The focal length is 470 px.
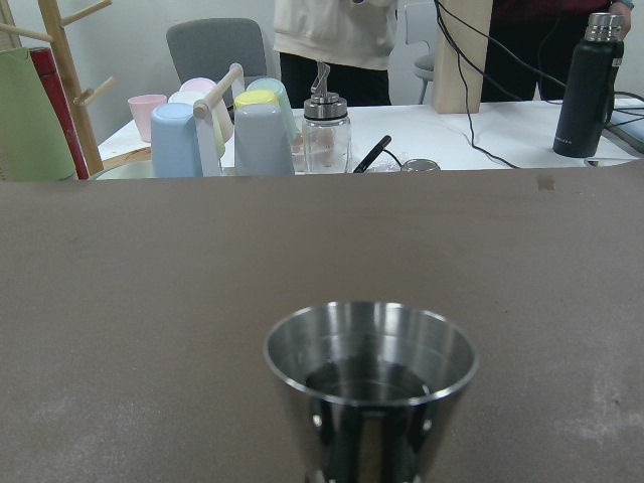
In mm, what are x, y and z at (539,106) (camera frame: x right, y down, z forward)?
(507, -322, 1091)

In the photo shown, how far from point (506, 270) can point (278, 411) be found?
0.654 ft

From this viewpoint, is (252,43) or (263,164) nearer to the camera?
(263,164)

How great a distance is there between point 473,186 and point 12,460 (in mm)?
421

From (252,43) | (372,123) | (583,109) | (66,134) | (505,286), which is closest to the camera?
(505,286)

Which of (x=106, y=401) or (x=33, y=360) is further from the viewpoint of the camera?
(x=33, y=360)

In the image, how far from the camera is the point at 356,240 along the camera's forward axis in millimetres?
386

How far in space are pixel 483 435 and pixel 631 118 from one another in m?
0.922

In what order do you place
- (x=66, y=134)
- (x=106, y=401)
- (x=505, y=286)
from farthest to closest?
(x=66, y=134)
(x=505, y=286)
(x=106, y=401)

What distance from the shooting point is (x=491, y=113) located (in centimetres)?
105.8

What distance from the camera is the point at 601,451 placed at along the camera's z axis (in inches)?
8.45

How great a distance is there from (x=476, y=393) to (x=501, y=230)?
7.29 inches

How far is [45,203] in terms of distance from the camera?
0.470 metres

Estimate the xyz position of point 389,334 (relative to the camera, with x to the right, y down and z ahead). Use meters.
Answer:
(0.033, 0.045, 0.231)

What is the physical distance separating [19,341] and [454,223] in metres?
0.335

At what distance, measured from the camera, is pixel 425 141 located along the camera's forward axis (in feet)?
3.006

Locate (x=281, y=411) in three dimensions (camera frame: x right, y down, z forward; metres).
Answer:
(-0.021, 0.086, 0.241)

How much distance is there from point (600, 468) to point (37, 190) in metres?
0.540

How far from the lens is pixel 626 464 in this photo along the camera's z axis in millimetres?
208

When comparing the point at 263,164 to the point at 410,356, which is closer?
the point at 410,356

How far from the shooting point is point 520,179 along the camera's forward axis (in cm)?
48.3

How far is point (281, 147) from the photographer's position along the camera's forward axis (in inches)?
21.58

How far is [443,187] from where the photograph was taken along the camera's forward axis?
47.3 cm
